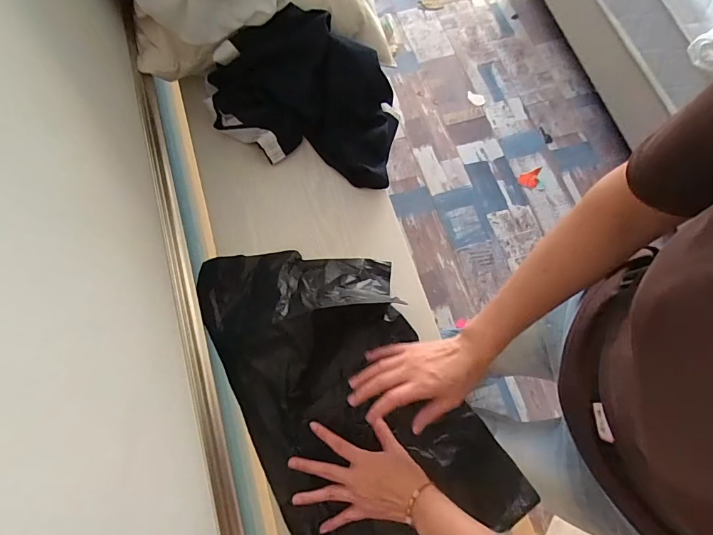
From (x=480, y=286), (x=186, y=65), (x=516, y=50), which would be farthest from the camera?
(x=516, y=50)

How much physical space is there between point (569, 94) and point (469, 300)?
0.935 m

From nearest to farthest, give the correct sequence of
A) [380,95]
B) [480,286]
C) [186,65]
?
[186,65] → [380,95] → [480,286]

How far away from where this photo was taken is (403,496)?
19.22 inches

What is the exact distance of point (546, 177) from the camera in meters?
1.467

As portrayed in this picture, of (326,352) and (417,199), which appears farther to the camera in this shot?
(417,199)

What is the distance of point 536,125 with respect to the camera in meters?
1.524

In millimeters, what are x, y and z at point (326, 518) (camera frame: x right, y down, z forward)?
(-40, 329, 532)

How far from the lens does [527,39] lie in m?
1.679

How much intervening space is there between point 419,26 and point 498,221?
0.896 metres

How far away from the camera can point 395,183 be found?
4.670 feet

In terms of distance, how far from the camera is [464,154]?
4.900ft

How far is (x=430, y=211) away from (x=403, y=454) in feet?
3.349

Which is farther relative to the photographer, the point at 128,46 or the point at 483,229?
the point at 483,229

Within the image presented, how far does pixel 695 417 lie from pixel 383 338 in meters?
0.405

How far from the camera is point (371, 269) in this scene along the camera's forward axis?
24.24 inches

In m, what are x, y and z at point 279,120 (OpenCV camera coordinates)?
(-0.123, -0.234, 0.629)

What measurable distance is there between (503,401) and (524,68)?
1278mm

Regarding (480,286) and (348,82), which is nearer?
(348,82)

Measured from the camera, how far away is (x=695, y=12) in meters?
1.124

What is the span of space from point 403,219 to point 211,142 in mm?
845

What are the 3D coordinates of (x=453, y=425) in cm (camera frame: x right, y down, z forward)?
(13.4, 21.9, 57.0)

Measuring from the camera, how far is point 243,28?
55.1 cm
